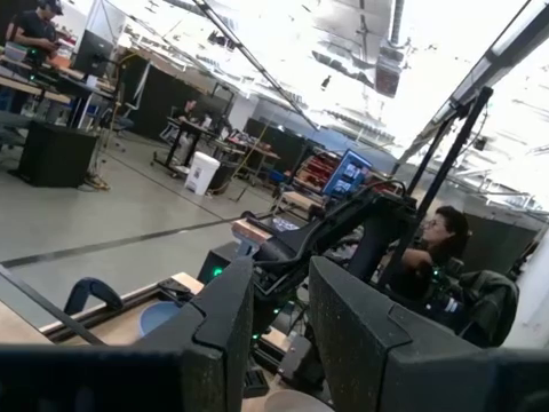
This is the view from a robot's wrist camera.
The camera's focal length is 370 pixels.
The distance from the camera to the spot at column 223, row 66 comes out to 551 centimeters.
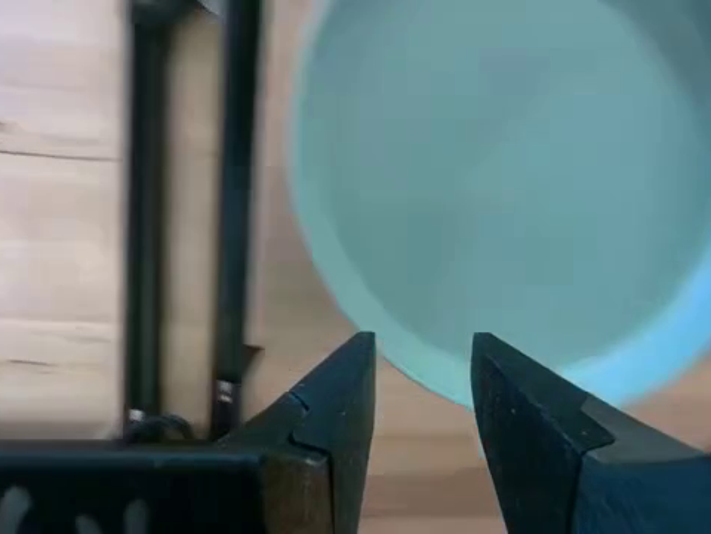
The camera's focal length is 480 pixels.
The distance from the camera to the spot at column 193, row 218 comes out to 33 centimeters.
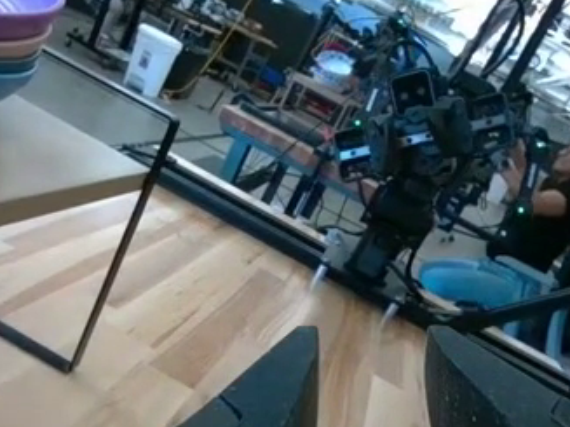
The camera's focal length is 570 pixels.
The distance from the camera to the spot at column 516, row 312 comes out to 73 centimeters.
